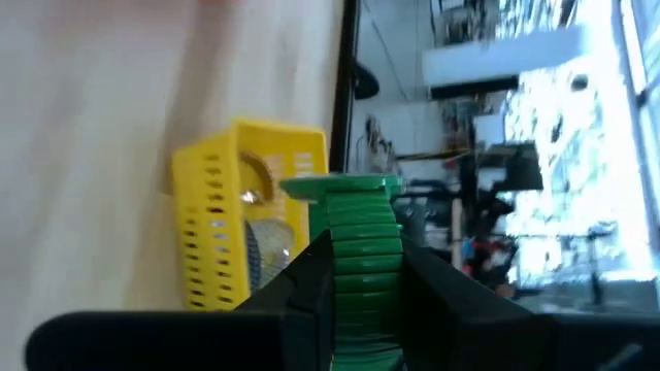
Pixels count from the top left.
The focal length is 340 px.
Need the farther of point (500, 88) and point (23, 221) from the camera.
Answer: point (500, 88)
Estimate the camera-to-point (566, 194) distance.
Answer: 272cm
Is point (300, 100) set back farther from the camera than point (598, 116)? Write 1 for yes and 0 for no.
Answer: 0
